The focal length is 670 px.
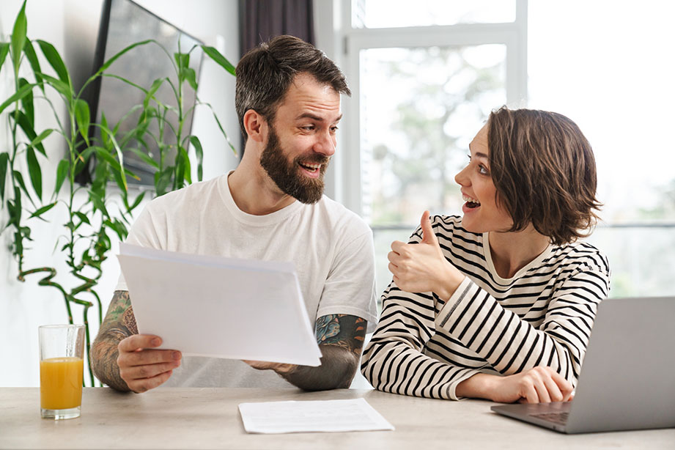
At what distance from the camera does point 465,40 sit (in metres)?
3.86

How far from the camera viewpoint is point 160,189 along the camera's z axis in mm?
2264

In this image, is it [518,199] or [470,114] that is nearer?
[518,199]

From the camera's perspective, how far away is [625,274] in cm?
380

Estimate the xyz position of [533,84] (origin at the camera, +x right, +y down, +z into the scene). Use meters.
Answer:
(1.13, -0.81, 3.87)

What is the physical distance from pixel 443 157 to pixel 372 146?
1.38 ft

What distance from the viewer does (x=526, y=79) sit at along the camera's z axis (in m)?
3.83

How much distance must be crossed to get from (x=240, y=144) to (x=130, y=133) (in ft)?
5.19

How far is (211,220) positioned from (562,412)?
3.14 ft

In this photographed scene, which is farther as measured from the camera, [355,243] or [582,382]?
[355,243]

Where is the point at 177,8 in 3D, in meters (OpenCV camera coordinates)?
(-0.70, -0.95, 2.94)

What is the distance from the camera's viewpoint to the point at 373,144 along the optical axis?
3.99 meters

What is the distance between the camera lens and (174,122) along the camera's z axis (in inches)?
109

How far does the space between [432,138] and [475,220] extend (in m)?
2.56

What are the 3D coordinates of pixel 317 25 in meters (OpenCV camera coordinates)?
(-0.11, -1.13, 3.80)

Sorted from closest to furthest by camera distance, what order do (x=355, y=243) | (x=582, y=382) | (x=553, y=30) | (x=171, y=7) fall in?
(x=582, y=382)
(x=355, y=243)
(x=171, y=7)
(x=553, y=30)

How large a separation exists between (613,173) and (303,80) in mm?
2627

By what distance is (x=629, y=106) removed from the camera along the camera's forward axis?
3.77 meters

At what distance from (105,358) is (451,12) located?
3187 mm

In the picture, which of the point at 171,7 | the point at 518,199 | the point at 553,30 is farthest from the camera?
the point at 553,30

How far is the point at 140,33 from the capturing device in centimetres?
241

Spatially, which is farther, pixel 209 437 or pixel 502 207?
pixel 502 207

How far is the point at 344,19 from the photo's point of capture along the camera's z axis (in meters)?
3.94
